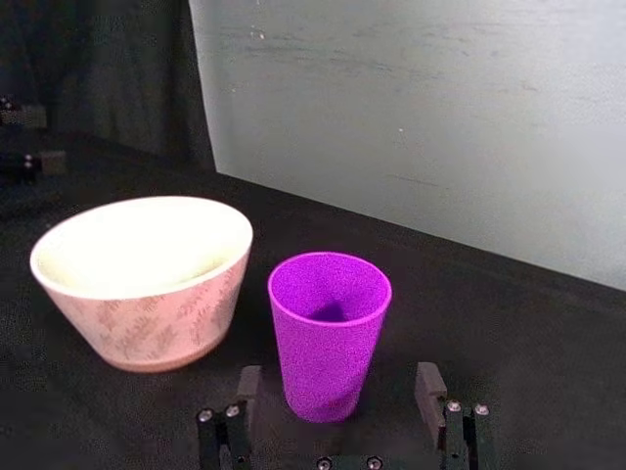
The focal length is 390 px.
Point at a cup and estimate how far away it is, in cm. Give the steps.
Location: (329, 298)
Endpoints: (324, 252), (349, 414)
Size in pixels = sqrt((349 - 324)^2 + (414 - 252)^2) = 164 px
Actual size: about 9.9 cm
Depth = focal length * actual size / size in pixels = 390 * 9.9 / 164 = 23.5 cm
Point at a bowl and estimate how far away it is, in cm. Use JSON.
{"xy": [144, 273], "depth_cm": 30.6}
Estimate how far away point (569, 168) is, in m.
0.589
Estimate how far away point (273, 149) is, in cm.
87.9
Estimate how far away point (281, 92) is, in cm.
80.8
